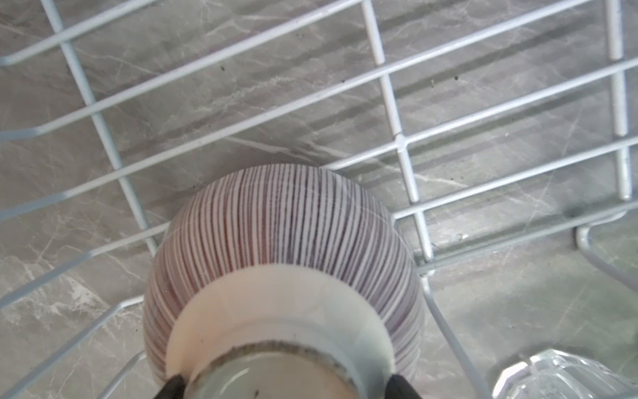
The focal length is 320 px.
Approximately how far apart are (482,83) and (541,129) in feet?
0.113

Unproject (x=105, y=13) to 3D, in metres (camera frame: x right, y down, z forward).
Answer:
(-0.094, -0.076, 0.134)

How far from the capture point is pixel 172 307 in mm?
92

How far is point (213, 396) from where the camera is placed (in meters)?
0.077

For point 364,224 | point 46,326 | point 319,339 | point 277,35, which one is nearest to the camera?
point 319,339

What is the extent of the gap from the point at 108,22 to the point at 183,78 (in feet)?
0.125

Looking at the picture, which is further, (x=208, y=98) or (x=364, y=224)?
(x=208, y=98)

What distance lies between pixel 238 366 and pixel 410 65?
13.0cm

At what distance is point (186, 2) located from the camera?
13.5cm

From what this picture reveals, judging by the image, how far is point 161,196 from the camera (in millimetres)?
151

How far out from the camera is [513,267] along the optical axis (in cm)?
16.9

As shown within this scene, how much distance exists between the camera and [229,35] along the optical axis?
13.9 centimetres

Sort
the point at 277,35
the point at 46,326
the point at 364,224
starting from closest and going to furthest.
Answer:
the point at 364,224 < the point at 277,35 < the point at 46,326

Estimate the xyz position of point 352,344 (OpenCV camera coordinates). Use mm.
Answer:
(8, 36, 85)

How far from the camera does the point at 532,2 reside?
0.145 metres

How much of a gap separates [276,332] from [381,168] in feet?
0.319

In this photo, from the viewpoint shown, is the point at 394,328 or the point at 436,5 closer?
the point at 394,328

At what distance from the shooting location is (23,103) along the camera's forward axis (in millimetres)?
138

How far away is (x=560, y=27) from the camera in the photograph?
0.485 feet

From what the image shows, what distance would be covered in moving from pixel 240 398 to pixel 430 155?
0.123m

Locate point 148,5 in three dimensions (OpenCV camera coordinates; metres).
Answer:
(-0.074, -0.078, 0.135)

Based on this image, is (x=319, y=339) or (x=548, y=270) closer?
(x=319, y=339)

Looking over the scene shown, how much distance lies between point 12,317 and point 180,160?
0.426ft
